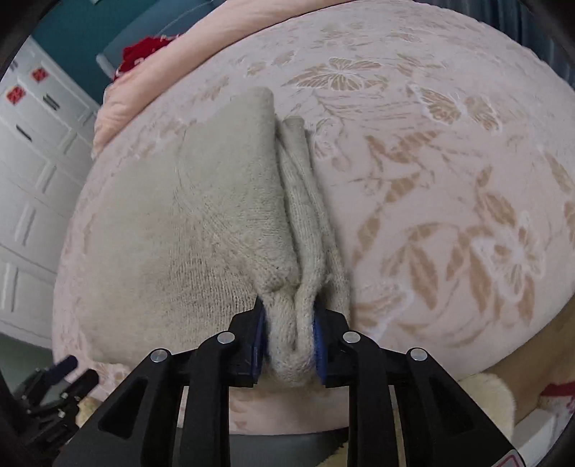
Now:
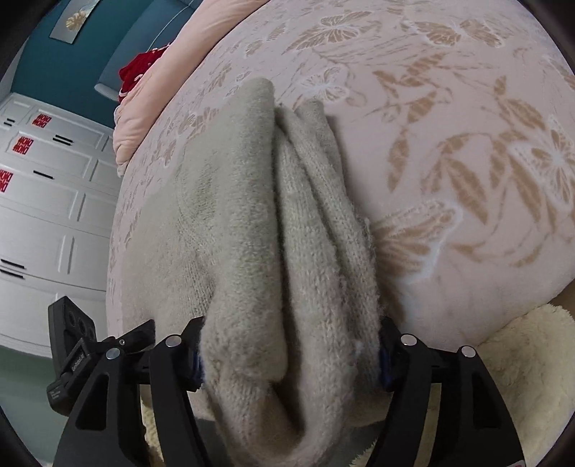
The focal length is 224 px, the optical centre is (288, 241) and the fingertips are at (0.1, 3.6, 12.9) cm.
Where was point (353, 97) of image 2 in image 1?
[339, 159]
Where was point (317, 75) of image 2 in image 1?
[310, 123]
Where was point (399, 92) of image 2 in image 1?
[385, 165]
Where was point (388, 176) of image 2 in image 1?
[353, 251]
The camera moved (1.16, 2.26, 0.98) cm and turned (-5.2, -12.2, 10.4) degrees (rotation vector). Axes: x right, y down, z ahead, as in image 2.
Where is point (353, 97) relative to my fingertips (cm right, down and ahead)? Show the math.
Match in image 1: (339, 159)
Lens distortion: too large to triangulate
Estimated depth ≈ 14.9 cm
Right of the camera ≈ 5.3 cm
Down from the camera ≈ -11.8 cm
Offset = (right, down, depth) - fingertips = (5.3, -11.8, 14.9) - (0.1, 3.6, 12.9) = (5.2, -15.4, 2.0) cm
If I closed now, would that point be between the fingertips? no
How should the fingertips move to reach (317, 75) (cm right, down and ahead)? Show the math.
Match in image 1: (310, 123)
Lens distortion: too large to triangulate
Estimated depth ≈ 18.4 cm
Right of the camera ≈ 3.0 cm
Down from the camera ≈ -17.4 cm
Offset = (right, down, depth) - fingertips = (3.0, -17.4, 18.4) - (0.1, 3.6, 12.9) = (2.9, -21.0, 5.5) cm
If I closed now, would that point be between the fingertips? no
